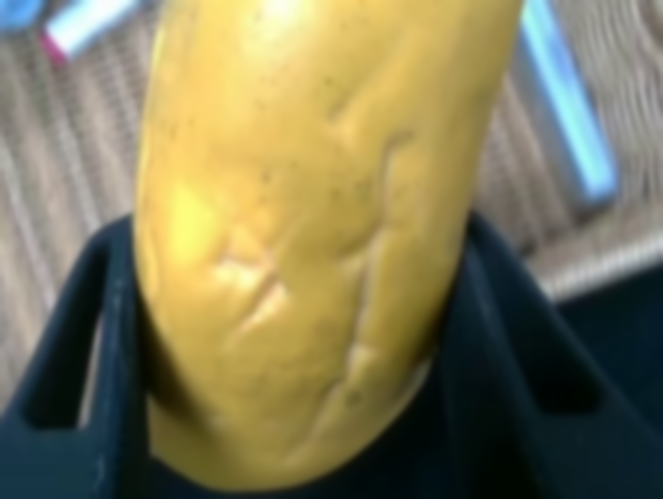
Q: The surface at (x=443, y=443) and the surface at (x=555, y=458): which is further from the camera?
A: the surface at (x=443, y=443)
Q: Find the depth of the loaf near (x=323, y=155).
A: 0.078 meters
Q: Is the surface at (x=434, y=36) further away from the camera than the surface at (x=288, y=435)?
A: no
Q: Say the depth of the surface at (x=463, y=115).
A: 0.085 meters
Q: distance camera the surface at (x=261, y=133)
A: 0.077 meters
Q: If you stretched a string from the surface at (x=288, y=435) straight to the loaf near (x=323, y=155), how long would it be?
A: 0.046 meters
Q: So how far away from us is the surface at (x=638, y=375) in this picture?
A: 0.291 meters
